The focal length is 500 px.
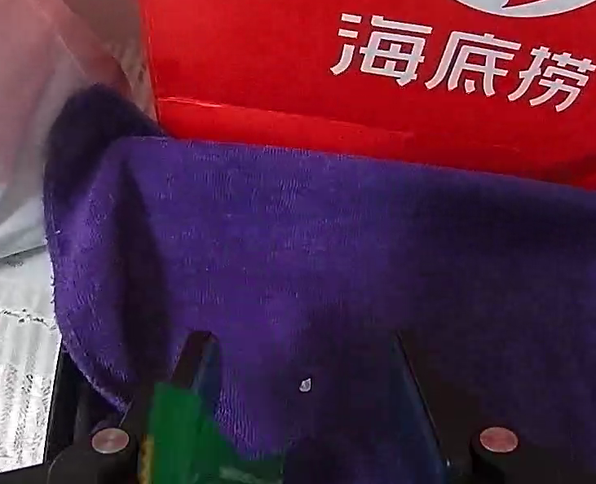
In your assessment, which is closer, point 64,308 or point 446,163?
point 64,308

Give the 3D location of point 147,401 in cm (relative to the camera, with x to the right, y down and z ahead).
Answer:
(-2.8, 3.0, 8.8)

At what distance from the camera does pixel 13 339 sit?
18.0cm

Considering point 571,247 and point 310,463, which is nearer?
point 310,463

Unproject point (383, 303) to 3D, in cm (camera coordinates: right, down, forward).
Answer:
(3.5, 2.5, 20.4)

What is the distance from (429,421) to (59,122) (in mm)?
168

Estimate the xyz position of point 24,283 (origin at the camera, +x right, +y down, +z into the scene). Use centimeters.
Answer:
(-11.7, 1.9, 19.1)

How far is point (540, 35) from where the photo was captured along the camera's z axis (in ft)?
0.47

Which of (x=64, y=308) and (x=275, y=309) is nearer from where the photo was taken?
(x=64, y=308)

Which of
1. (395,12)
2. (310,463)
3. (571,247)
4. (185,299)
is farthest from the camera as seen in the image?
(571,247)

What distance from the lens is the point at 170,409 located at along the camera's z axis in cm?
8.2

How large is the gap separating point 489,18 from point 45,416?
0.21 meters

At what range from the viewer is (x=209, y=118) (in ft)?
0.63

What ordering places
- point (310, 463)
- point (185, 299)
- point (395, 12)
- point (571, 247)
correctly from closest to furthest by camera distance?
1. point (395, 12)
2. point (310, 463)
3. point (185, 299)
4. point (571, 247)

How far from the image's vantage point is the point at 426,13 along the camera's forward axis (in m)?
0.14

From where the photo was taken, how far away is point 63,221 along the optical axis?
17.5 centimetres

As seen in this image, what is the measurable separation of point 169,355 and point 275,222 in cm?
6.6

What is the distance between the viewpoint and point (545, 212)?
0.21m

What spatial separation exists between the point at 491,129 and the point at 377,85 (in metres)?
0.05

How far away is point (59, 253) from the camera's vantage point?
0.556 ft

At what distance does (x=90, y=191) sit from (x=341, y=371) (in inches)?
4.61

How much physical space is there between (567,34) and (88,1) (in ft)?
0.75

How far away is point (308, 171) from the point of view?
0.20 m
